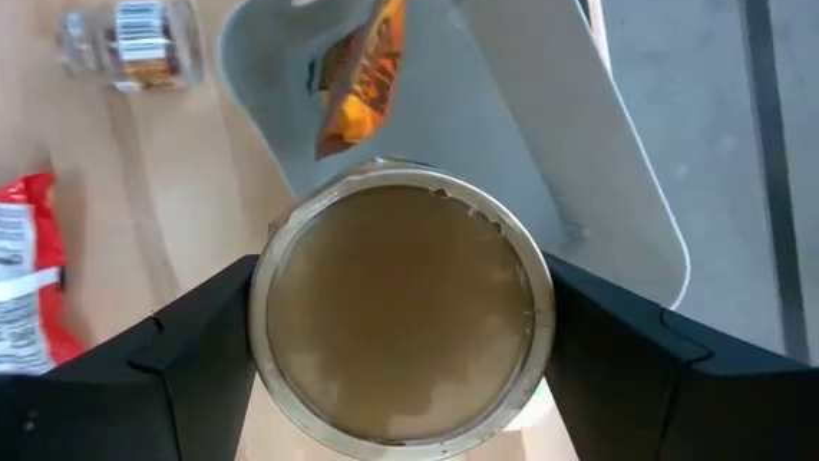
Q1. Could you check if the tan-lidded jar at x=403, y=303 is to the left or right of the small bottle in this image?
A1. right

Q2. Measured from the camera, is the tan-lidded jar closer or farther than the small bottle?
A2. closer

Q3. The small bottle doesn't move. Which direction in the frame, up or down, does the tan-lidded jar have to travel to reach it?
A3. up

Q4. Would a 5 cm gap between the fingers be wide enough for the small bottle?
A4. yes

